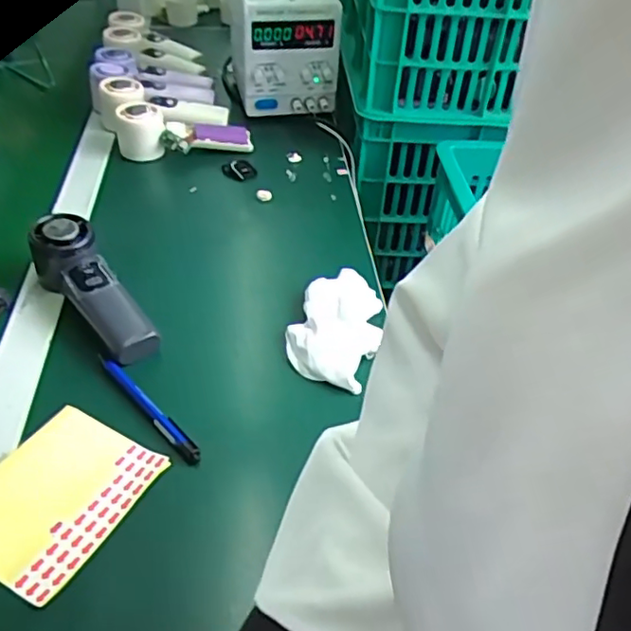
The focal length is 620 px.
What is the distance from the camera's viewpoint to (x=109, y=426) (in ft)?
1.537

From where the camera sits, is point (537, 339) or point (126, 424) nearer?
point (537, 339)

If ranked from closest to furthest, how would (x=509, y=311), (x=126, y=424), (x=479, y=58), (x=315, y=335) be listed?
(x=509, y=311), (x=126, y=424), (x=315, y=335), (x=479, y=58)

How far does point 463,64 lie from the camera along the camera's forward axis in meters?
0.738

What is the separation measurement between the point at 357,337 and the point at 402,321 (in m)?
0.255

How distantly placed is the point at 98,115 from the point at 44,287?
0.375m

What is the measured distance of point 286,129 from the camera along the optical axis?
84.9cm

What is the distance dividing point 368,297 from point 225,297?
0.153 metres

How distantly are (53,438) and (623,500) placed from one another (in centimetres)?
42.9

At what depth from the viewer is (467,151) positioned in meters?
0.733

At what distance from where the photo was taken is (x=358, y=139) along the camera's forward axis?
816 millimetres

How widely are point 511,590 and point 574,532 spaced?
1.7cm

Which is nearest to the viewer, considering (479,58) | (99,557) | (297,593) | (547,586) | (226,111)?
(547,586)

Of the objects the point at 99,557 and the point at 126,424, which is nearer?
the point at 99,557

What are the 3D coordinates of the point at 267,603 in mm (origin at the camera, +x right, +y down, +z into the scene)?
(-20, 118, 256)

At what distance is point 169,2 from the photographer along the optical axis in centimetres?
114.2

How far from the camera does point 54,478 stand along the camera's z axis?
433 millimetres

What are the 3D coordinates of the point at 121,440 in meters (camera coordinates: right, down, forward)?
(-0.143, 0.092, 0.459)

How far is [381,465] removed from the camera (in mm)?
267

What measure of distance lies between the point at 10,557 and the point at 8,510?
0.035m

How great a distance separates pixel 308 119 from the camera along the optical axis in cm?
86.5

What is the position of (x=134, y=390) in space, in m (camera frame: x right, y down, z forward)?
(-0.143, 0.059, 0.490)

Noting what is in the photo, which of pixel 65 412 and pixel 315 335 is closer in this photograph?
pixel 65 412
